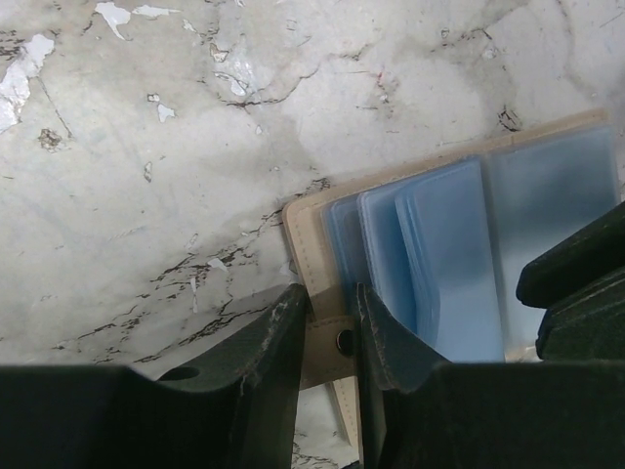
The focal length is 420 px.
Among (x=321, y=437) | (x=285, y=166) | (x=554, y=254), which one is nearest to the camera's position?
(x=554, y=254)

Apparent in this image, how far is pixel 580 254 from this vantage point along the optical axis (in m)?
0.117

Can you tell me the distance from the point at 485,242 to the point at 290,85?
98 mm

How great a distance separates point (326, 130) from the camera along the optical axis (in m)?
0.147

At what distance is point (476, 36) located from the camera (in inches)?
6.35

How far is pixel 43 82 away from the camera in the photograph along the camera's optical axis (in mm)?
119

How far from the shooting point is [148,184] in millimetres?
131

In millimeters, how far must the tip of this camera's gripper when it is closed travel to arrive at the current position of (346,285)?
8

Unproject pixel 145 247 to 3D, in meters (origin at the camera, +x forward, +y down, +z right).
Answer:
(0.134, 0.004, -0.050)

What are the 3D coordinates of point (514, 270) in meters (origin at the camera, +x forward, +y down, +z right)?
(0.177, 0.016, 0.088)

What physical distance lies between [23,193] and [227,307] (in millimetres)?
66

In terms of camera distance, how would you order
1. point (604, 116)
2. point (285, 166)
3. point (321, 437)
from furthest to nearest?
point (604, 116) > point (321, 437) > point (285, 166)

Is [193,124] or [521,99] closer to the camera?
[193,124]

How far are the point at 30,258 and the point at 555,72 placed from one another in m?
0.209

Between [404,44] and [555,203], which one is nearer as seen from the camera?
[404,44]

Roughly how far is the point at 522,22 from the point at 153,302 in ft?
0.583

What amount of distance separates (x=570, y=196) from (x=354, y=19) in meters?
0.124

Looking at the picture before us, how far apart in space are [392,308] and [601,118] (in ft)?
0.466

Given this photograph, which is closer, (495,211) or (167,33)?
(167,33)

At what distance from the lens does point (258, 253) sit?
146 mm

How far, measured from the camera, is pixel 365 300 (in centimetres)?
12.3

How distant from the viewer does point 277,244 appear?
14.8 centimetres

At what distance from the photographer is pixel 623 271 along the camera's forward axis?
10.6 cm

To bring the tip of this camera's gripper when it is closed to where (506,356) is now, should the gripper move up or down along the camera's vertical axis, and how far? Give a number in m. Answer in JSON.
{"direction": "down", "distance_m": 0.034}

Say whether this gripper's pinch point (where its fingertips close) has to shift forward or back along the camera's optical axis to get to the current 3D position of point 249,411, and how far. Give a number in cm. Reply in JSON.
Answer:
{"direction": "back", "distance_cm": 7.8}

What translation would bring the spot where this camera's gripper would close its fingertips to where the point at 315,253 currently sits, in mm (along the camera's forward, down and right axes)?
(0, -14, -5)

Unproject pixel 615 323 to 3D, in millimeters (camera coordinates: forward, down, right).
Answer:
(94, 21, 72)
